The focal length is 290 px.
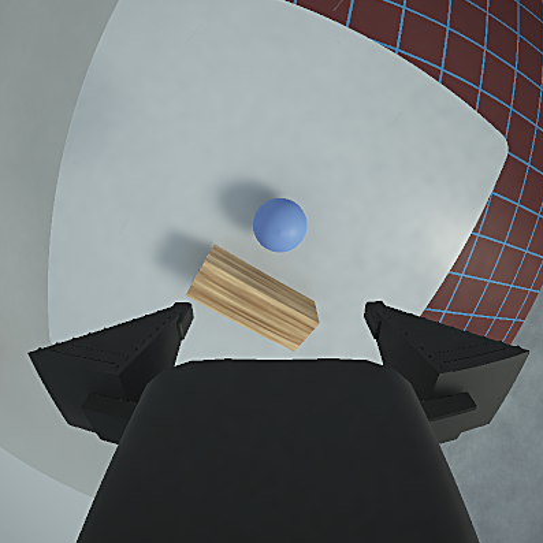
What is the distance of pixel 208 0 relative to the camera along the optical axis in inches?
5.90

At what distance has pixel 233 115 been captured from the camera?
19.3 cm

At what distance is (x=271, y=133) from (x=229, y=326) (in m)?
0.18

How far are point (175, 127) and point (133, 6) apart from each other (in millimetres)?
123

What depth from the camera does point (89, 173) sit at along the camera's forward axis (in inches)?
8.31

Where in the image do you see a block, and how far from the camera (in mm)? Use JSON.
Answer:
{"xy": [253, 300], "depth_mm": 221}

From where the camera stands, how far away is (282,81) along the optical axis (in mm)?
181

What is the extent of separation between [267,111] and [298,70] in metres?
0.04

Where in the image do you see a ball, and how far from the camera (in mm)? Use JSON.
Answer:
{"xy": [279, 224], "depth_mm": 190}

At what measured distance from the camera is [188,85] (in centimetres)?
18.2

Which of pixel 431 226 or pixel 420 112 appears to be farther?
pixel 431 226

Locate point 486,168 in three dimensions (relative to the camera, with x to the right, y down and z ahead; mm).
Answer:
(198, -88, 203)

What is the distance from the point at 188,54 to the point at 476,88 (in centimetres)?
24.8

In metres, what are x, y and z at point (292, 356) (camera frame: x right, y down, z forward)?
(0.021, 0.087, 0.290)

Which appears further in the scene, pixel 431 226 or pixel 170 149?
pixel 431 226

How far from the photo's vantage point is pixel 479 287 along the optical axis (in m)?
0.26

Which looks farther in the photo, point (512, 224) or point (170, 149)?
point (512, 224)

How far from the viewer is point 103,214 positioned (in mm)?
227

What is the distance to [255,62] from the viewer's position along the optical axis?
17.5cm
